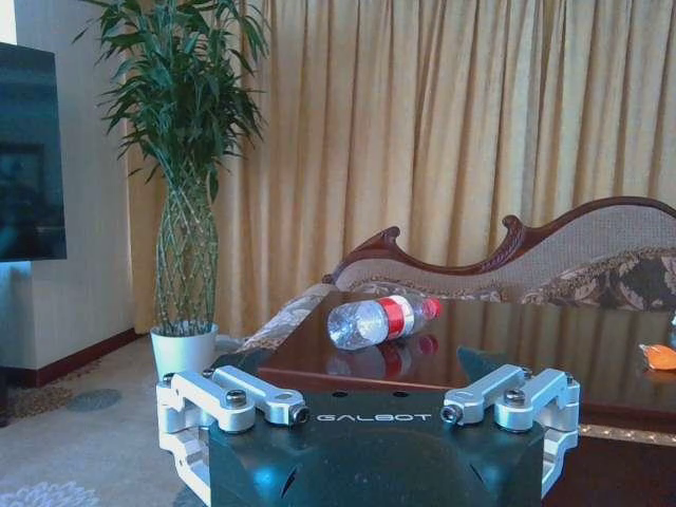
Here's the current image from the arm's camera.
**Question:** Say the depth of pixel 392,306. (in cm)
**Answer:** Roughly 58.8 cm from the viewpoint.

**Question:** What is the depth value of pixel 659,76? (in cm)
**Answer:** Somewhere near 227.8 cm.

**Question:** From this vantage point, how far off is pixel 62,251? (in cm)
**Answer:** 195.7 cm.

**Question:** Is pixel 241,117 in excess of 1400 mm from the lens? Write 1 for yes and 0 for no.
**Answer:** 1

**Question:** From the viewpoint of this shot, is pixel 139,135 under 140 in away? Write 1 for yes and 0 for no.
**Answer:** 1

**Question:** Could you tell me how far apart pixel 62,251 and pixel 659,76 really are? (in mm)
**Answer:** The distance is about 3244 mm.

